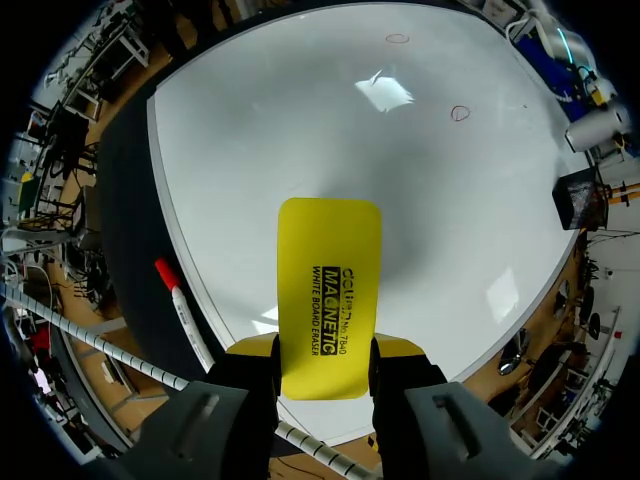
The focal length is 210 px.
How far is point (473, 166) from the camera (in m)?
0.175
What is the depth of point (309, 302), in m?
0.087
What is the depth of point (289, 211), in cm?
8.9
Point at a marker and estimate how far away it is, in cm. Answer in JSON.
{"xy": [170, 279], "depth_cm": 17.6}
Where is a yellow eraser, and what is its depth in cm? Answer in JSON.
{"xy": [330, 240], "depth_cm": 8.9}
